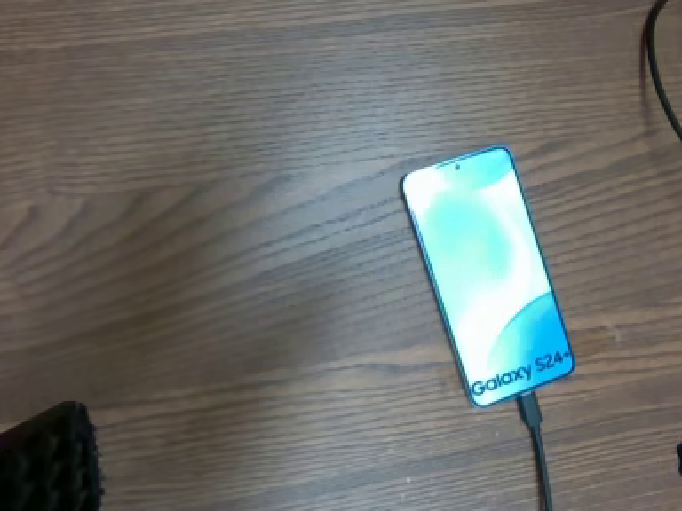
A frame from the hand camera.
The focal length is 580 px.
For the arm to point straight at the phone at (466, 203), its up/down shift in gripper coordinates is 75 mm down.
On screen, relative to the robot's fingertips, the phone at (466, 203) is higher.
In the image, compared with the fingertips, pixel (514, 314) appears higher.
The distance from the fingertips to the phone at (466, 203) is 285 mm.
